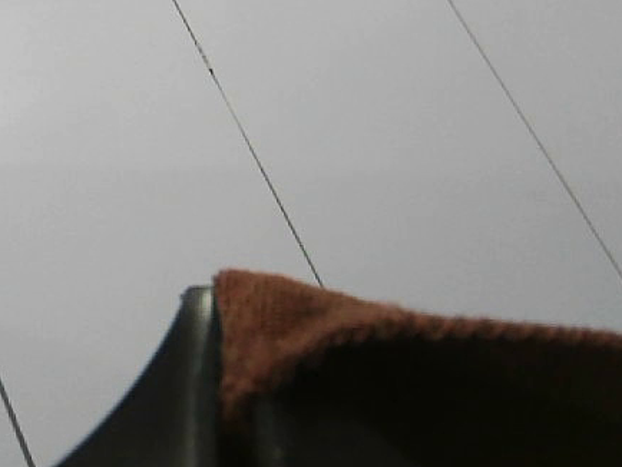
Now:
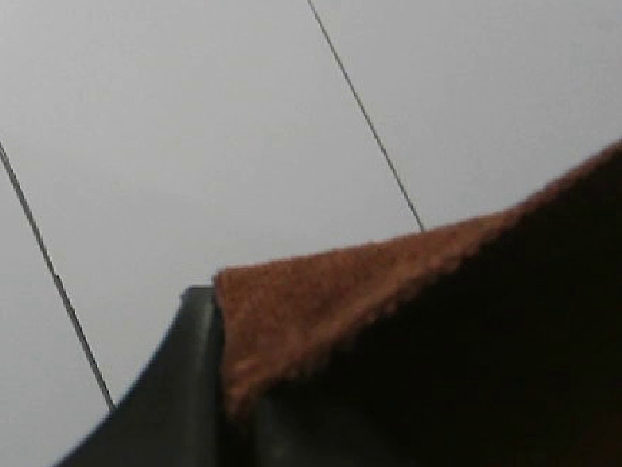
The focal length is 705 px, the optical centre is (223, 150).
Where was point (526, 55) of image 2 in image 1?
[467, 226]
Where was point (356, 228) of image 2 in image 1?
hidden
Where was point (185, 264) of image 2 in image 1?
hidden
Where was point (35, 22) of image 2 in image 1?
[18, 211]
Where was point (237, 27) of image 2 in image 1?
[203, 209]
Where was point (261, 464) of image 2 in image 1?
on the gripper
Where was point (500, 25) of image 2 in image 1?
[442, 199]
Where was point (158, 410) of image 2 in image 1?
on the gripper
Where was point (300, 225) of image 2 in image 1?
hidden
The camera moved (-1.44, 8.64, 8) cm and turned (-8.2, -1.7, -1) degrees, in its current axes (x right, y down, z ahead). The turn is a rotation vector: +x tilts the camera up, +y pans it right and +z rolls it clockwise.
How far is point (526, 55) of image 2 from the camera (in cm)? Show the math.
Same point in image 1: (467, 226)
Lens distortion: small
Without the rotation = (467, 226) rotated by (8.2, 1.7, 1) degrees = (489, 130)
Parallax in y = 130 - 55 = 75 px
Pixels from centre = 130 - 150 = -20 px
Depth = (focal length × move down - pixels from centre × move ahead) / parallax = (705 × 8.64 - (-20) × 8) / 75 = (6091.2 - (-160)) / 75 = 6251.2 / 75 = 83.3 cm
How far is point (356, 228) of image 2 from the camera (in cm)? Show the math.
Same point in image 1: hidden, so can't triangulate
Estimated depth ≈ 77.8 cm
